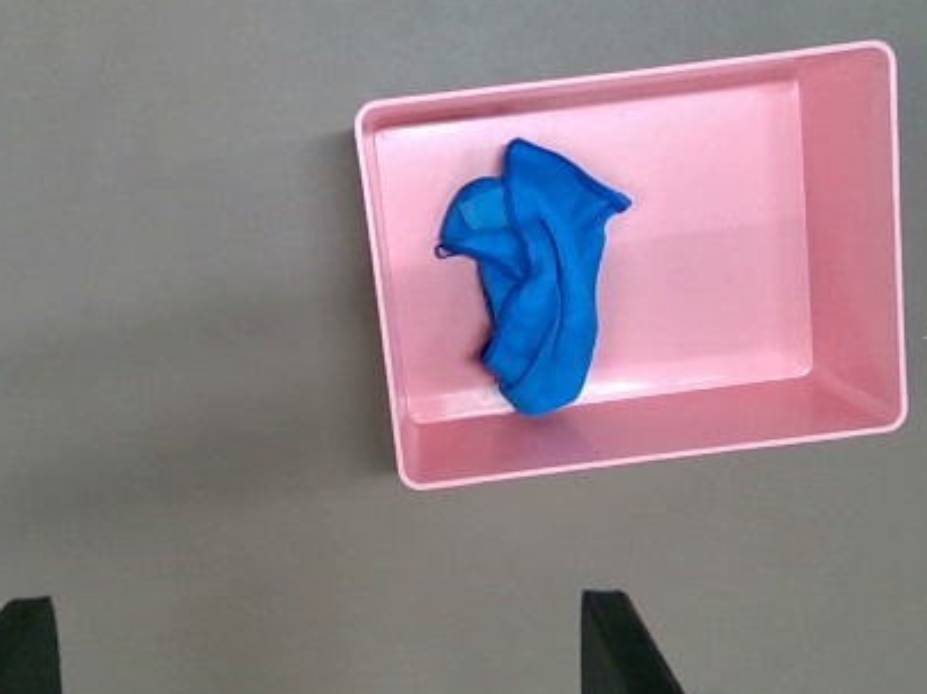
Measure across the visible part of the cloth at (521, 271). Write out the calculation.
True size ≈ 16.2 cm
Edges: (495, 379), (551, 152)
Apparent size = √((551 - 495)² + (379 - 152)²) = 234 px
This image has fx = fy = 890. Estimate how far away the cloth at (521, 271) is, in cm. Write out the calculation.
Distance = focal length × true size / apparent size = 890 × 16.2 / 234 = 61.6 cm
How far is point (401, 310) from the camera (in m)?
0.638
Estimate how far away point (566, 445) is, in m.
0.589
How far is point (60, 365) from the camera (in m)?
0.642
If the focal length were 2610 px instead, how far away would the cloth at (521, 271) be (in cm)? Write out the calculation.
Distance = focal length × true size / apparent size = 2610 × 16.2 / 234 = 180.7 cm
